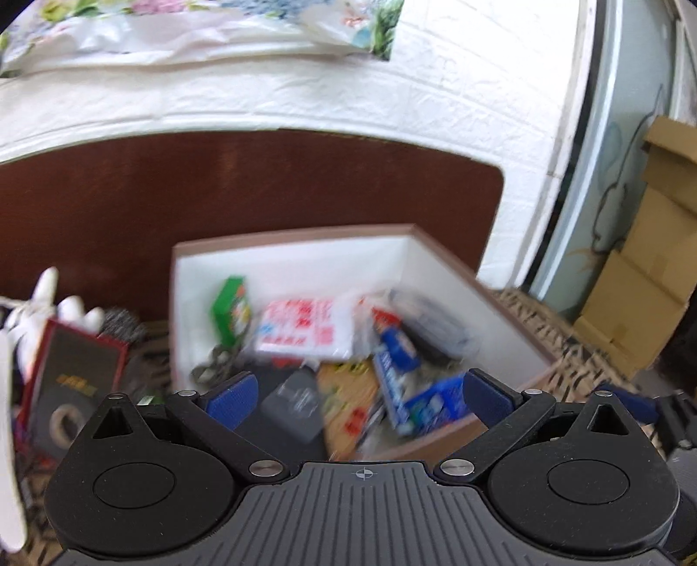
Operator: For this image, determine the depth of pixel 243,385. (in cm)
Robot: About 12.1 cm.
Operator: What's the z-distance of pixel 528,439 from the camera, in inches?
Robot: About 2.9 in.
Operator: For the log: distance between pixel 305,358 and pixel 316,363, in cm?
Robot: About 1.2 cm.
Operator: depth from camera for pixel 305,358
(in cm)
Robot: About 30.5 cm.
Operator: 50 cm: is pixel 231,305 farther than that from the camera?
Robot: No.
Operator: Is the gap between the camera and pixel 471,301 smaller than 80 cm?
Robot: Yes.
